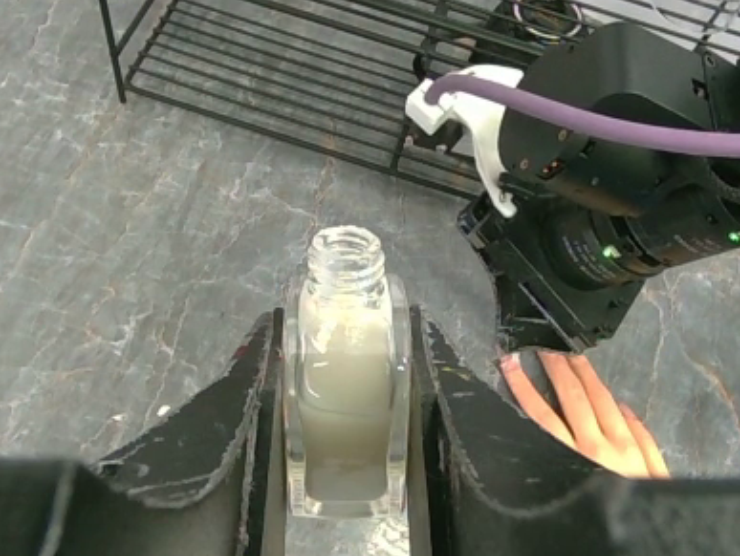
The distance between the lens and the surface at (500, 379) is 20.1 inches.
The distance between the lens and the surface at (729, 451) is 20.1 inches.
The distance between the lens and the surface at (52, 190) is 20.7 inches.
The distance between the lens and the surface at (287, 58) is 23.7 inches.
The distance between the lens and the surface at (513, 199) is 14.9 inches.
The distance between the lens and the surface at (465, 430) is 3.9 inches.
